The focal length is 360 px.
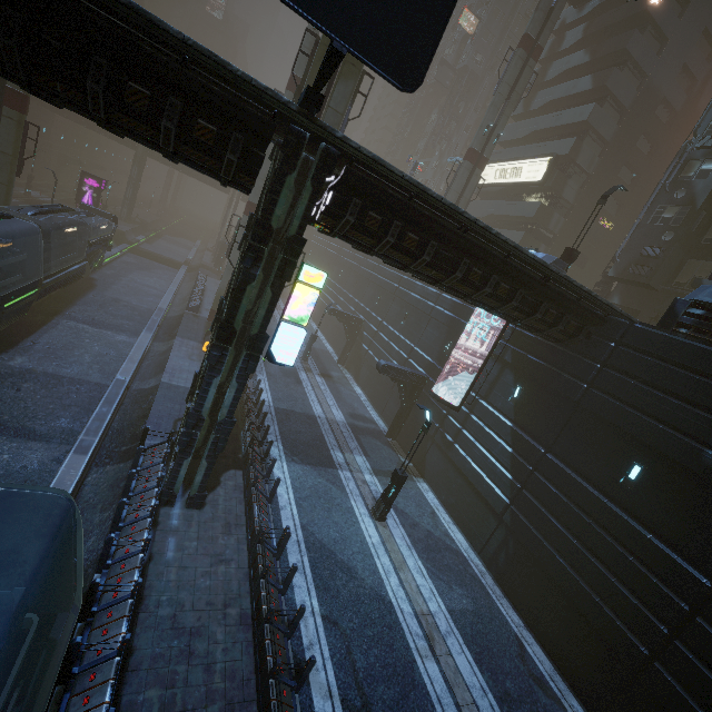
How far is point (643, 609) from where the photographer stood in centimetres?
1090

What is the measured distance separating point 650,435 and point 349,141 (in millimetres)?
13097

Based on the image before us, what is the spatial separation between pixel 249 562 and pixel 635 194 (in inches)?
1885

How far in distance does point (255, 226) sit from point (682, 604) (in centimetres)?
1598

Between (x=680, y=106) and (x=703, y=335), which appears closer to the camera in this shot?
(x=703, y=335)

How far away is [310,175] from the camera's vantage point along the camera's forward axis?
364 inches

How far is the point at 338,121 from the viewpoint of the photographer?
1733 centimetres

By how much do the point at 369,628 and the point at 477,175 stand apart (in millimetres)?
33954

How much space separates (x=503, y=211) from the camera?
38188 millimetres

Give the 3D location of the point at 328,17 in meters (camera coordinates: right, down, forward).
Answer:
(-0.45, -5.61, 5.89)

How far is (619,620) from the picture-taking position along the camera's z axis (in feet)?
37.3

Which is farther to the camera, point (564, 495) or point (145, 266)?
point (145, 266)

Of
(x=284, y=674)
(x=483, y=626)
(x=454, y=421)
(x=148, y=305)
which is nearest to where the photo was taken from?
(x=284, y=674)

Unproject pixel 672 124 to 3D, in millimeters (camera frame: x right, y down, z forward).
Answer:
(31423, -23029, 35344)

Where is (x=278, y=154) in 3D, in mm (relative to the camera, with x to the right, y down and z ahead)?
(-2357, -6155, 10852)

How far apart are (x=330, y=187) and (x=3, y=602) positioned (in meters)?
9.97

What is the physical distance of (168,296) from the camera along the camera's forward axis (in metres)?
32.3

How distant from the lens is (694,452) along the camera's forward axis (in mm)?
10859

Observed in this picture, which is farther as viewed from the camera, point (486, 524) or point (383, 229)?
point (486, 524)

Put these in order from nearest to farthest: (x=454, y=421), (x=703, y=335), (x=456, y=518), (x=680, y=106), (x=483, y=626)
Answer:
(x=703, y=335) < (x=483, y=626) < (x=456, y=518) < (x=454, y=421) < (x=680, y=106)

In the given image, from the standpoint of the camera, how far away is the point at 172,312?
30828 millimetres

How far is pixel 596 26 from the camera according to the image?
3416 centimetres

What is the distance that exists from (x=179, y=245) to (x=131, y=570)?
63399 mm
